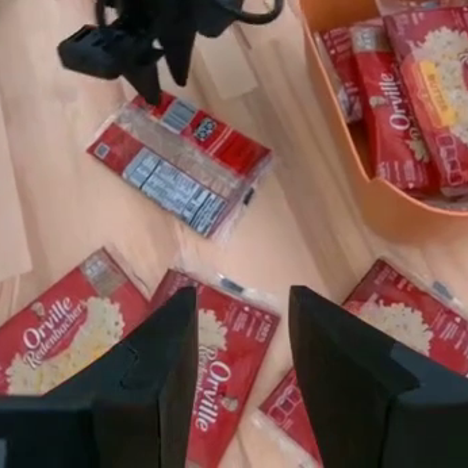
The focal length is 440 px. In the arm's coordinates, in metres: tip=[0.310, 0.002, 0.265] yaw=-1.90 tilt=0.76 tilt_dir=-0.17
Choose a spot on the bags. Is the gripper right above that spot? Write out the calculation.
Bags: pixel (210, 353)
Where the gripper would land: (269, 374)
Gap right in the image ≈ -0.048 m
Gap up in the image ≈ 0.015 m
Image right, in the arm's axes = (cos(yaw), sin(yaw)) = (cos(-1.90), sin(-1.90)) = (-0.323, -0.946)
Image up, in the arm's axes = (-sin(yaw), cos(yaw)) = (0.946, -0.323)
Move = gap right × image right + gap up × image up = -0.048 × (-0.323, -0.946) + 0.015 × (0.946, -0.323) = (0.030, 0.041) m
Target = tip + move = (0.310, 0.002) + (0.030, 0.041) = (0.340, 0.043) m
Length of the move = √(0.030² + 0.041²) = 0.051 m
Lined up (within 0.02 m)? 0.051 ≥ 0.02, so no
